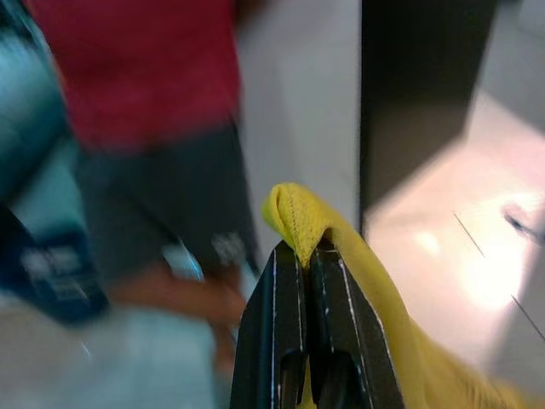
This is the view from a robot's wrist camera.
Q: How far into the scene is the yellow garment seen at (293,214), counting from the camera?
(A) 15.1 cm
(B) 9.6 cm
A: (B) 9.6 cm
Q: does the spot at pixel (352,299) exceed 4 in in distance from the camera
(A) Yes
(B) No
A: (B) No
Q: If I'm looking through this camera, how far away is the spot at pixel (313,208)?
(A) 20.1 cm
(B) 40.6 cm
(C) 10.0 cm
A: (C) 10.0 cm
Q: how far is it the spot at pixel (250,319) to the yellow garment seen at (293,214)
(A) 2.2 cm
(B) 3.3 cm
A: (B) 3.3 cm
